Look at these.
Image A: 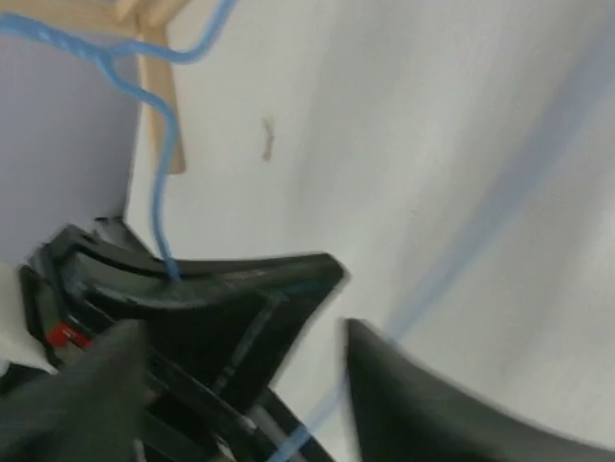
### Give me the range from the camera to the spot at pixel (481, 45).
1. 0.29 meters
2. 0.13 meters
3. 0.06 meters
1.

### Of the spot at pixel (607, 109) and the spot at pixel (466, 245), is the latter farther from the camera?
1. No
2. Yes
2.

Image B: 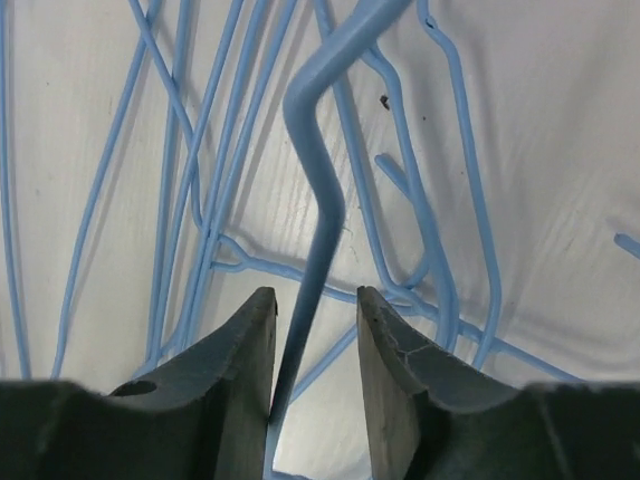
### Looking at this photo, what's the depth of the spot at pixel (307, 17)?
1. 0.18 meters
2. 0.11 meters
1.

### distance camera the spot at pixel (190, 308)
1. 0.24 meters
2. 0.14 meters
1.

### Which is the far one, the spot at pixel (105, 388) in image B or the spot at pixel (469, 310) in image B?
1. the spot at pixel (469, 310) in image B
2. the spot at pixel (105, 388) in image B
2.

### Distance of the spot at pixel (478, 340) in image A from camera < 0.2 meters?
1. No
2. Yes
1.

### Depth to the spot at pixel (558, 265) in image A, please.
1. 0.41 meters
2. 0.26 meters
2.

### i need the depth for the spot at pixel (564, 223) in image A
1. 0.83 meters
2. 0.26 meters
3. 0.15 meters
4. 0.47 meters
2.

